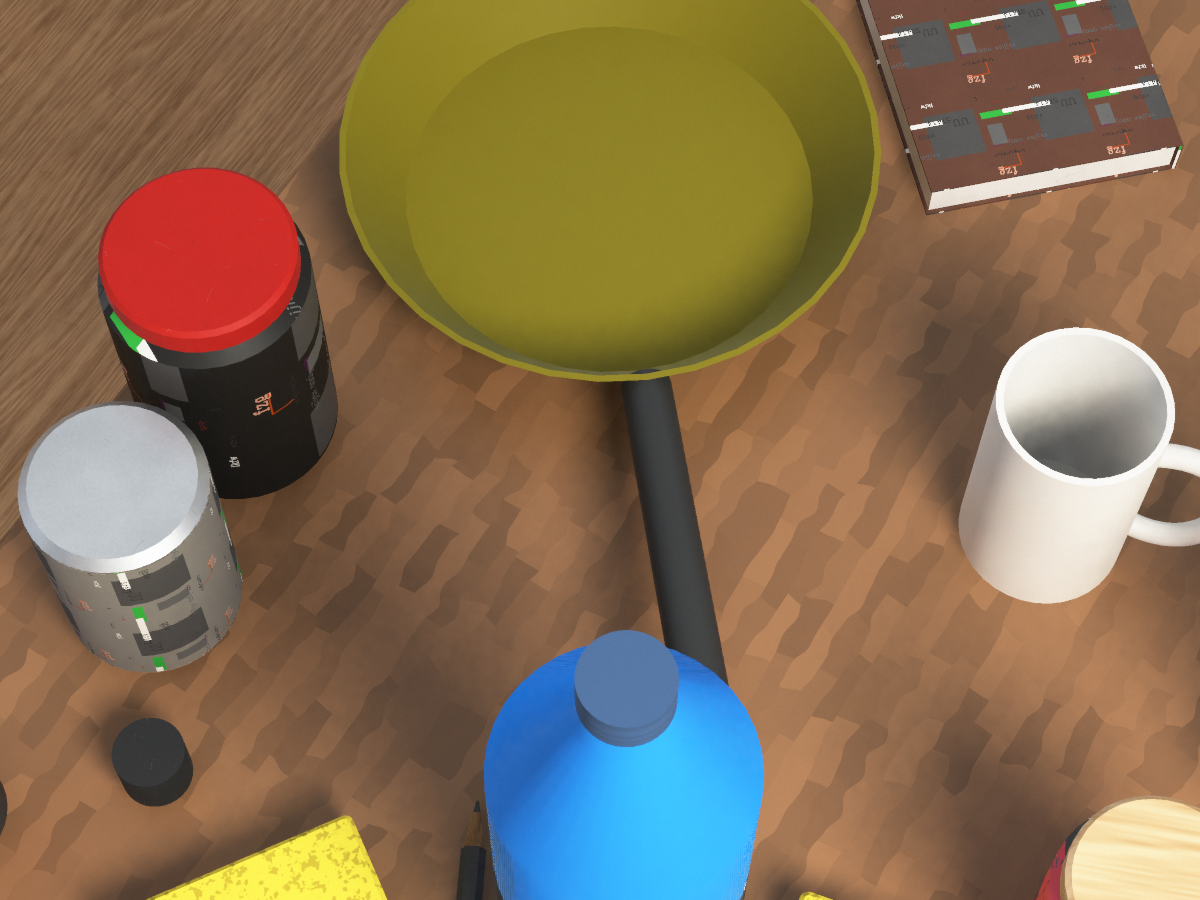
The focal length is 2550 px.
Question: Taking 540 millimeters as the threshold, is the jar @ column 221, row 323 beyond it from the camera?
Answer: Yes.

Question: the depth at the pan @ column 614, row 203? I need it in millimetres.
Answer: 1162 millimeters.

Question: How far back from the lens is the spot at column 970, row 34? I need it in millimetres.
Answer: 1185 millimeters.

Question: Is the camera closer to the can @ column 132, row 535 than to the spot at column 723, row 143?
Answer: Yes.

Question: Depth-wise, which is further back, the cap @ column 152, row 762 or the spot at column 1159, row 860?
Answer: The cap @ column 152, row 762.

